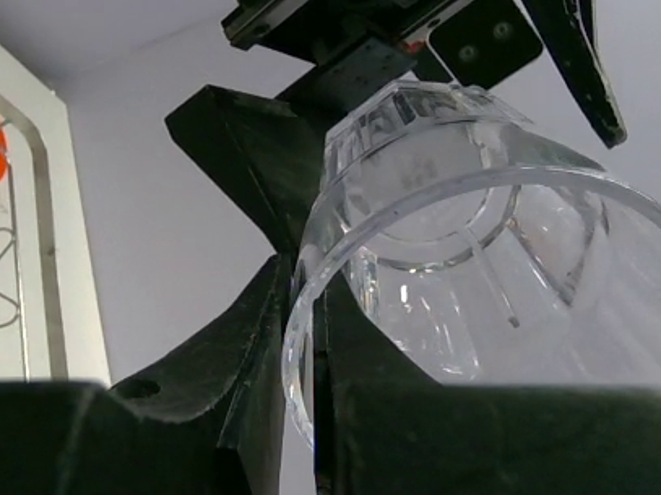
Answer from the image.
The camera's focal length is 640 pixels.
<question>how far apart the surface at (161, 182) and the surface at (608, 164)
(in centimetres) Round it. Write numbers in words.</question>
<answer>Fifty-three centimetres.</answer>
<question>Order the surface at (574, 116) and the surface at (306, 184) by distance to the camera: which is closest?</question>
<answer>The surface at (306, 184).</answer>
<question>How far does the surface at (614, 391) sit from the surface at (181, 10) in centimetres? Round it. Write numbers in words.</question>
<answer>Ninety-one centimetres.</answer>
<question>distance from the surface at (574, 116) to the surface at (306, 184) in centimetres? Round it. Write numbers in words.</question>
<answer>Fifty-five centimetres.</answer>
<question>Which of these is closer to the viewer: the surface at (181, 10) or the surface at (608, 164)?</question>
<answer>The surface at (608, 164).</answer>
<question>From where the camera is, is the surface at (614, 391) the more distant one compared to the surface at (276, 25)? Reply YES or NO.</question>
<answer>NO.</answer>
<question>So how far away from us is the surface at (161, 182) in this picture in centimetres? Round it. Write numbers in words.</question>
<answer>Eighty-one centimetres.</answer>
